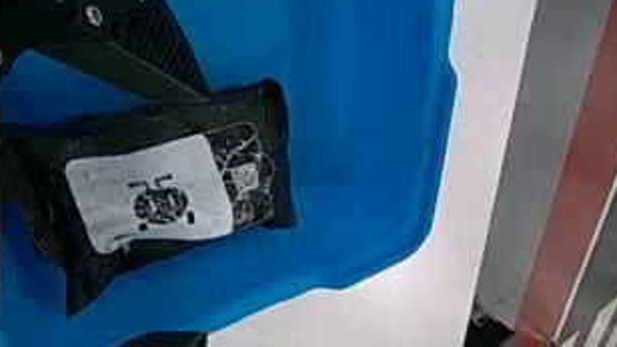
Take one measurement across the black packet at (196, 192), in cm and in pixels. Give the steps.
Actual size ≈ 12.6 cm
Edges: (27, 222), (289, 177)
Size in the image = √((289 − 27)² + (222 − 177)²) = 266 px
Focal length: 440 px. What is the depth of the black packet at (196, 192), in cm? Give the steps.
Depth = focal length × actual size / size in the image = 440 × 12.6 / 266 = 20.8 cm
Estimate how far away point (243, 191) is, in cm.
23.0
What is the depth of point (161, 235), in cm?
21.0
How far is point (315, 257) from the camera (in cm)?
26.1
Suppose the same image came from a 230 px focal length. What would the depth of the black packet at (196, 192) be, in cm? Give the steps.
Depth = focal length × actual size / size in the image = 230 × 12.6 / 266 = 10.9 cm
